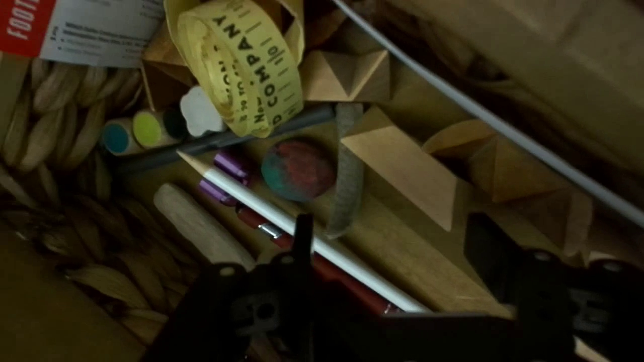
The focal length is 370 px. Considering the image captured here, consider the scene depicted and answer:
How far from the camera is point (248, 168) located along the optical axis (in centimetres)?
18.3

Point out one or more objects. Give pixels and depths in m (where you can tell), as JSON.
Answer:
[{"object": "white pencil", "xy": [373, 274], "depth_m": 0.189}, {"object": "coloured ball", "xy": [298, 170], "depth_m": 0.178}, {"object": "tape roll", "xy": [252, 65]}, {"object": "printed card", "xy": [101, 35], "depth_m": 0.140}, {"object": "dark stick", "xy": [312, 116], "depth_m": 0.174}]

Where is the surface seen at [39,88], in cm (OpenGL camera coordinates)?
(-11.1, 3.7, -14.4)

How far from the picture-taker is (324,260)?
0.623ft

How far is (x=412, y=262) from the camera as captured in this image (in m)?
0.19

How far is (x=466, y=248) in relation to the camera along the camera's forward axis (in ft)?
0.55

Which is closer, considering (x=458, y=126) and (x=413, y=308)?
(x=458, y=126)

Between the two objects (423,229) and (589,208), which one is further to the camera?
(423,229)

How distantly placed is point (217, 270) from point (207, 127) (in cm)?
8.4

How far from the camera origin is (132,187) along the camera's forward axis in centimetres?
21.1

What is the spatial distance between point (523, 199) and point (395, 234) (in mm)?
62

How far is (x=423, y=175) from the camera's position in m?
0.16

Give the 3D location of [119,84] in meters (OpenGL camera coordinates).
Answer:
(-0.094, 0.046, -0.170)

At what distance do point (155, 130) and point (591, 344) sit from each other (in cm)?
18.6

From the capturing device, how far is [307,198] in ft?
0.60

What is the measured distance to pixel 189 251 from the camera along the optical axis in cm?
21.5
